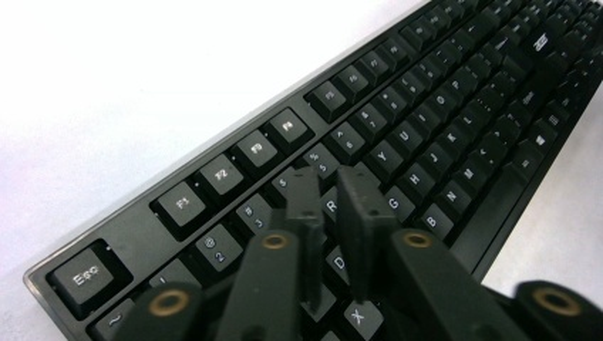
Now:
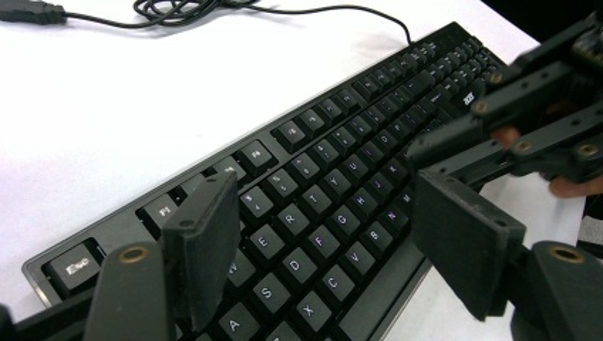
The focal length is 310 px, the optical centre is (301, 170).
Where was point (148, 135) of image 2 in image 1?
[159, 106]
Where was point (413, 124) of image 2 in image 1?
[474, 79]
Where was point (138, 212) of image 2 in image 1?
[152, 205]
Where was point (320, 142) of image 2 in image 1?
[364, 107]
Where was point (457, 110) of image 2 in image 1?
[527, 58]
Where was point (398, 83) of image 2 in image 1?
[455, 26]
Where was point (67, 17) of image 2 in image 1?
out of view
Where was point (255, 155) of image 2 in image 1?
[286, 128]
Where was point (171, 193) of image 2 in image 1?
[188, 180]
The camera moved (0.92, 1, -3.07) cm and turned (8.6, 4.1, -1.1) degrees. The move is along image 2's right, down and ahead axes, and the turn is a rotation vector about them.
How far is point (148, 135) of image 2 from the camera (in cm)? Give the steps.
Same point in image 1: (159, 106)
Lens distortion: small
Corrected for the turn = (159, 106) rotated by (-8.6, -4.1, 1.1) degrees = (135, 149)
Shift in y = 149 - 135 = 14 px
Pixels from centre = 149 - 170 = -21 px
Depth = (focal length × move down - pixels from centre × move ahead) / shift = (310 × 1 - (-21) × (-3.07)) / 14 = (310 - 64.47) / 14 = 245.53 / 14 = 17.5 cm
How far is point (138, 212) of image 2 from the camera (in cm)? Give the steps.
Same point in image 1: (152, 205)
Lens distortion: small
Corrected for the turn = (152, 205) rotated by (-8.6, -4.1, 1.1) degrees = (118, 252)
Shift in y = 252 - 212 = 40 px
Pixels from centre = 252 - 170 = 82 px
Depth = (focal length × move down - pixels from centre × move ahead) / shift = (310 × 1 - 82 × (-3.07)) / 40 = (310 - (-251.74)) / 40 = 561.74 / 40 = 14.0 cm
